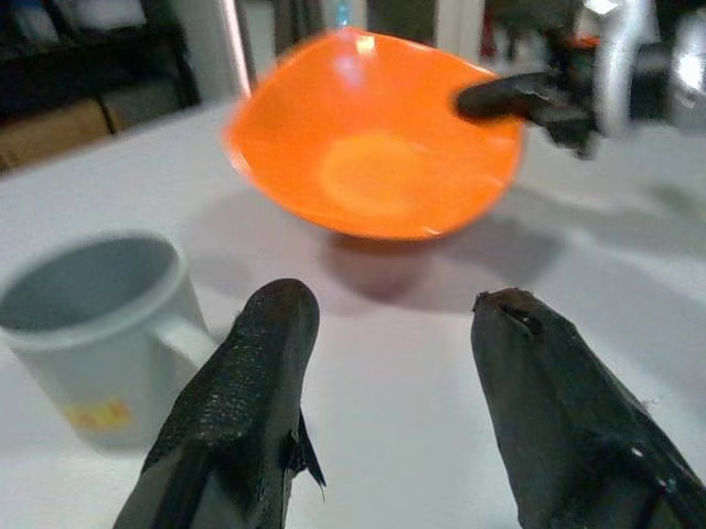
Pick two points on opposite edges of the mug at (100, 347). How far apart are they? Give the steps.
Real size ≈ 7.4 cm
Edges: (44, 391), (189, 279)
Size in the image = sqrt((189 - 44)^2 + (391 - 279)^2) = 183 px
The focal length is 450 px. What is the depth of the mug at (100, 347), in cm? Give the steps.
Distance from the camera = focal length * real size / size in the image = 450 * 7.4 / 183 = 18.2 cm
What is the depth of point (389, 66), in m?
0.373
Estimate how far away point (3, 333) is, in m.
0.174
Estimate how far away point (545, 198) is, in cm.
35.8
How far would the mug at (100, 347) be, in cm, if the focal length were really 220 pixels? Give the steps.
Distance from the camera = focal length * real size / size in the image = 220 * 7.4 / 183 = 8.9 cm
